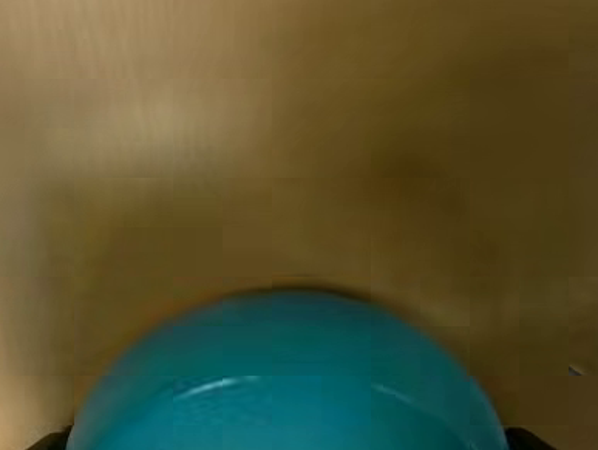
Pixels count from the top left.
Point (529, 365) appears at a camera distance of nine centimetres.
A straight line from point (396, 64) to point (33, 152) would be five centimetres long.
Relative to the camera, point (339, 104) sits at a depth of eight centimetres.
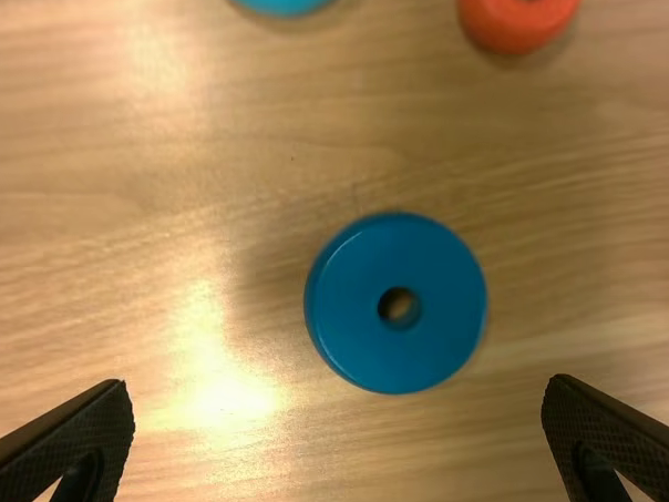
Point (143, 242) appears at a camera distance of seventeen centimetres.
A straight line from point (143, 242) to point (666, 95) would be twenty-one centimetres long.
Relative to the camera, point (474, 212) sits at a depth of seventeen centimetres.
